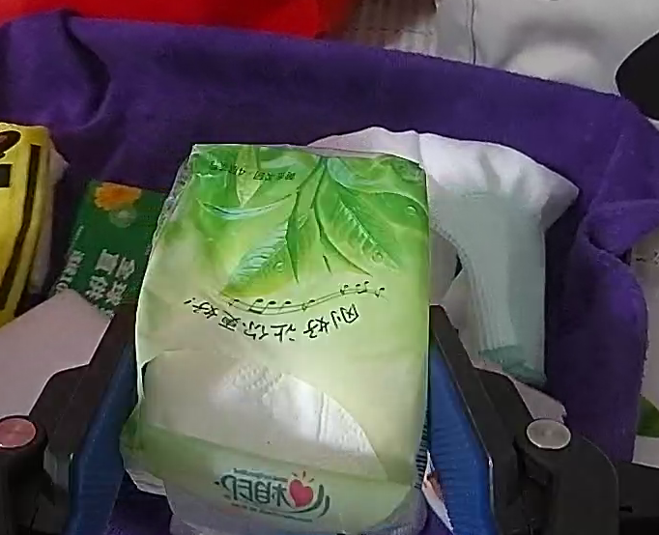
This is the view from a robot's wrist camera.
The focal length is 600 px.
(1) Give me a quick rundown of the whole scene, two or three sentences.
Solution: A light green tissue pack with a leaf print sits between two black and blue gripper jaws. Behind it is purple fabric, with a pale sock-like item on the right and a dark green package with white writing on the left. Part of a yellow and black item shows at the left edge, and something red is at the top.
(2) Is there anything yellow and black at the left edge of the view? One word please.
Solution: Yes
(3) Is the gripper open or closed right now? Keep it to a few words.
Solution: Open, jaws spread apart
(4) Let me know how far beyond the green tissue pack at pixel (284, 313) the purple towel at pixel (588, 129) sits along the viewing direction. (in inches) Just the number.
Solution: 4.0
